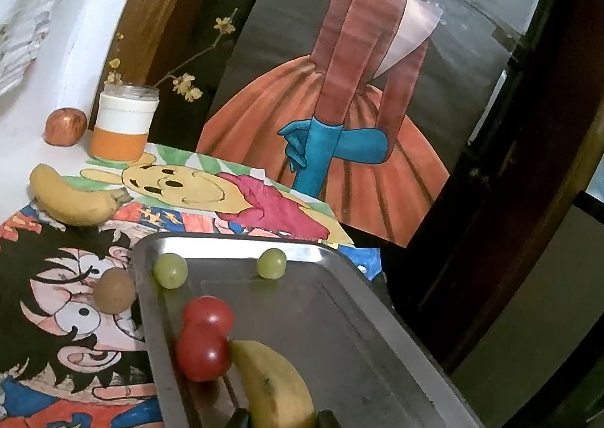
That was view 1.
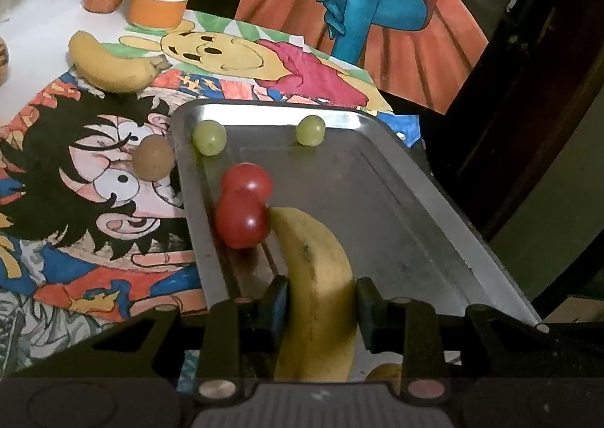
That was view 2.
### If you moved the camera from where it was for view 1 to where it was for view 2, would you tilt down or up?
down

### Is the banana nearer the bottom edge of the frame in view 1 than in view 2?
yes

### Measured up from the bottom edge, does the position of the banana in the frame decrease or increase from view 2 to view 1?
decrease

